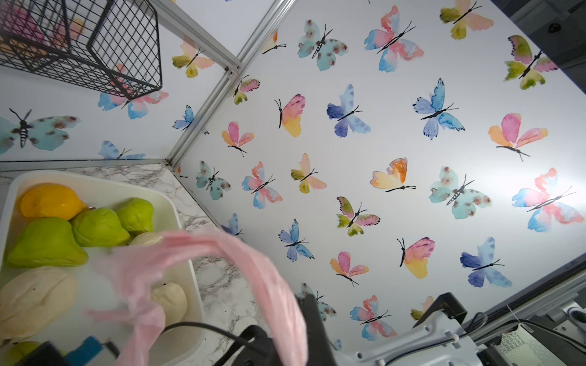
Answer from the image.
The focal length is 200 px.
<question>Which of the point at [165, 145] and the point at [494, 146] is the camera farther from?</question>
<answer>the point at [165, 145]</answer>
<question>Given the point at [504, 44] and the point at [64, 108], return the one closer to the camera.</question>
<answer>the point at [64, 108]</answer>
<question>Depth reading at the point at [484, 89], in mm?</question>
<answer>531 mm</answer>
<question>Quick one: depth of the point at [435, 98], in mm?</question>
<answer>560 mm</answer>
<question>What's the camera's distance to the point at [476, 145], in mm?</question>
<answer>552 mm</answer>
